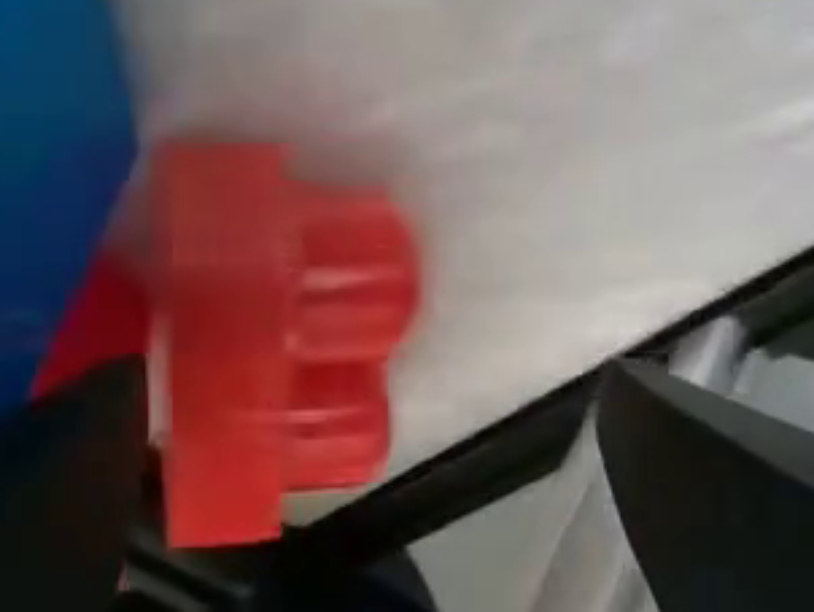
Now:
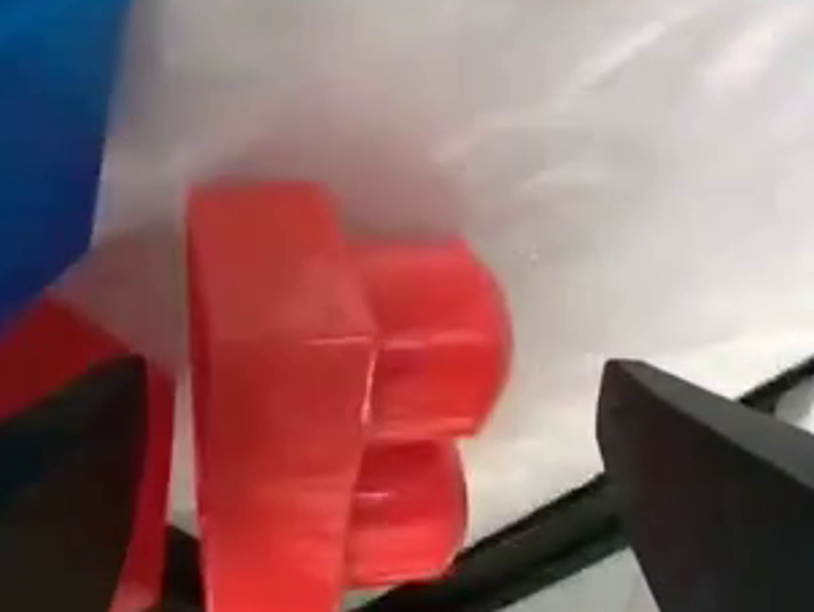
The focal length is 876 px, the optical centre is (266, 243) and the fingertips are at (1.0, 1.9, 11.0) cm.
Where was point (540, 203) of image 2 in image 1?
[459, 160]
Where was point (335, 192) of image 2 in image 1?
[286, 148]
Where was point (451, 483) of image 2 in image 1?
[375, 400]
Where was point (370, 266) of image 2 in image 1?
[309, 213]
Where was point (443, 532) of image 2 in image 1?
[369, 443]
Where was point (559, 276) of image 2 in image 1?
[475, 225]
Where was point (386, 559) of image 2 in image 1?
[316, 468]
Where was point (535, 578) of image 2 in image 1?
[466, 500]
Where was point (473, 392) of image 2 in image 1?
[390, 323]
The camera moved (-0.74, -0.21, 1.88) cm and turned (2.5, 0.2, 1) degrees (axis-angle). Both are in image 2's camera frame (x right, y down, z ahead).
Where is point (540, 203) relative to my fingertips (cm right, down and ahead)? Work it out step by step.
Same point in image 1: (459, 160)
Lens distortion: small
Corrected for the turn = (459, 160) rotated by (-2.5, -0.2, -1) degrees = (454, 195)
Parallax in x = 454 - 540 = -86 px
Pixels from centre = 454 - 266 = 188 px
Depth = (focal length × move right - pixels from centre × move ahead) / parallax = (876 × (-0.74) - 188 × 1.88) / (-86) = (-648.24 - 353.44) / (-86) = -1001.68 / (-86) = 11.6 cm
Right of the camera = (x - centre x) × depth / focal length = (540 - 266) × 11.6 / 876 = 3.6 cm
Down from the camera = (y - centre y) × depth / focal length = (203 - 243) × 11.6 / 876 = -0.5 cm
From the fingertips = (right, down, depth) - fingertips = (3.6, -0.5, 11.6) - (1.0, 1.9, 11.0) = (2.6, -2.4, 0.6) cm
Between the fingers? no
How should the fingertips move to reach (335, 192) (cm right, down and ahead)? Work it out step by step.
Same point in image 1: (286, 148)
Lens distortion: small
Corrected for the turn = (286, 148) rotated by (-2.5, -0.2, -1) degrees = (282, 186)
Parallax in x = 282 - 335 = -53 px
Pixels from centre = 282 - 266 = 16 px
Depth = (focal length × move right - pixels from centre × move ahead) / parallax = (876 × (-0.74) - 16 × 1.88) / (-53) = (-648.24 - 30.08) / (-53) = -678.32 / (-53) = 12.8 cm
Right of the camera = (x - centre x) × depth / focal length = (335 - 266) × 12.8 / 876 = 1.0 cm
Down from the camera = (y - centre y) × depth / focal length = (192 - 243) × 12.8 / 876 = -0.7 cm
From the fingertips = (right, down, depth) - fingertips = (1.0, -0.7, 12.8) - (1.0, 1.9, 11.0) = (0.0, -2.6, 1.8) cm
Between the fingers? no
